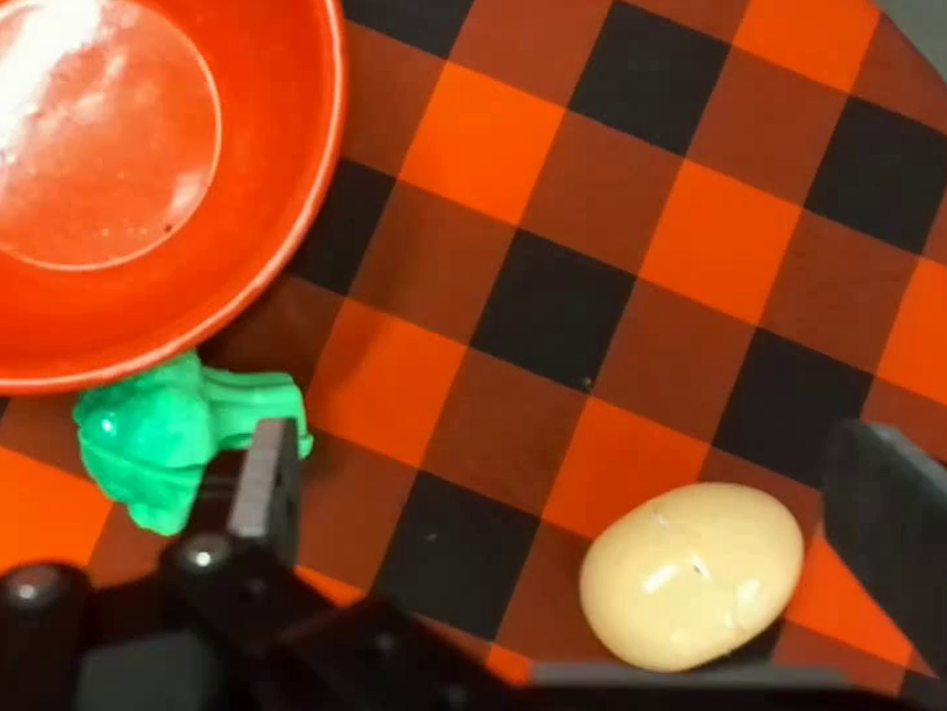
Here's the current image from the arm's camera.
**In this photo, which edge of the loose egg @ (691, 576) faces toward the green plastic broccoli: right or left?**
Left.

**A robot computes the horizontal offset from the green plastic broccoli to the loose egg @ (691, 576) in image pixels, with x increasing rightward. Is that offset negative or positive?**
Positive.

